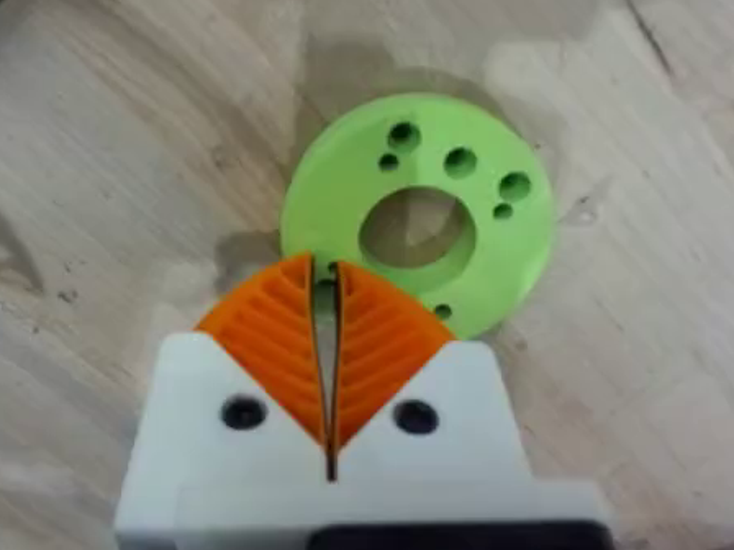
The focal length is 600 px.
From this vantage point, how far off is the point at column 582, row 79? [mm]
About 196 millimetres.
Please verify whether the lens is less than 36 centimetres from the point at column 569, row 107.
Yes.
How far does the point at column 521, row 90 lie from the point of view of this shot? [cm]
About 19.6 centimetres.
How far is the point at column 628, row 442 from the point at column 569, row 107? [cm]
About 15.2 centimetres.
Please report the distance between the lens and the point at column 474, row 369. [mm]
About 141 millimetres.
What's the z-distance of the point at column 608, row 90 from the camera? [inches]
About 7.8 inches.
